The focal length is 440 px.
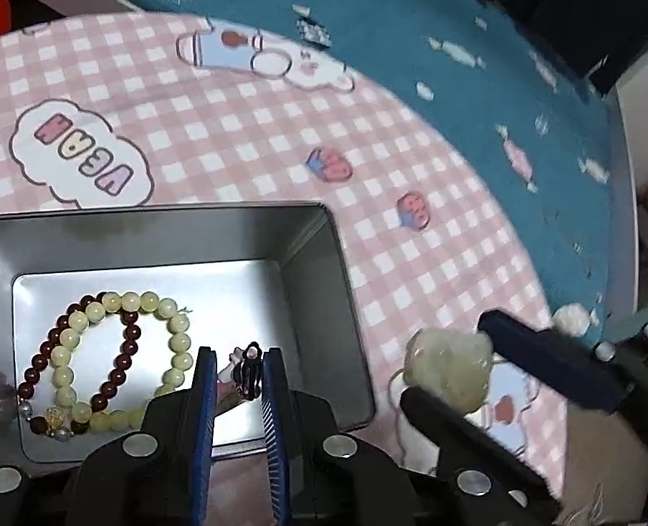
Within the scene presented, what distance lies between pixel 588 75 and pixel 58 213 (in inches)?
59.78

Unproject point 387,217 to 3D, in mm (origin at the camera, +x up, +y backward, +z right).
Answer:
(29, -284, 42)

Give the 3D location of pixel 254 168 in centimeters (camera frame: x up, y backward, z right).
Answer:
(5.6, -25.6, -4.0)

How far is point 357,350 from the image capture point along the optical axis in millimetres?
168

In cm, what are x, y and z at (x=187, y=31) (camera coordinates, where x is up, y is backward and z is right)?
(16.8, -27.5, -9.2)

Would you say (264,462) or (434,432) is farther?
(264,462)

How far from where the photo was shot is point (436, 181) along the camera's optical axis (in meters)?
0.317

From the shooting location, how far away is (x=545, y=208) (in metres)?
0.837

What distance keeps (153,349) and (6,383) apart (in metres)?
0.072

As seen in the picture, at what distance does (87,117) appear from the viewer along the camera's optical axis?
22.1cm

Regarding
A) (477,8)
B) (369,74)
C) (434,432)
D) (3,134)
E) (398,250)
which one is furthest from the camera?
(477,8)

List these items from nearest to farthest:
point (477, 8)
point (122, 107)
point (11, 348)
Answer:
point (11, 348) → point (122, 107) → point (477, 8)

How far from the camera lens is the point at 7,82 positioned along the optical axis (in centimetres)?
20.5

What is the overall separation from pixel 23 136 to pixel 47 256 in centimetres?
9.3

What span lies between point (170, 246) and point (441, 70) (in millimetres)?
874

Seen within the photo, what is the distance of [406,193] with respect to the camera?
0.300 m

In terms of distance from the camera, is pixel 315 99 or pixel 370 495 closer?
pixel 370 495

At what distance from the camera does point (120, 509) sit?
5.7 cm

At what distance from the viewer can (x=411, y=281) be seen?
0.896 feet

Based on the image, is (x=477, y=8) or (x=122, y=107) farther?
(x=477, y=8)

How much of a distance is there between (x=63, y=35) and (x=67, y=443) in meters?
0.257

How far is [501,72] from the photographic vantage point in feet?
3.303

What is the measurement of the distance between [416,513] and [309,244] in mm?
145
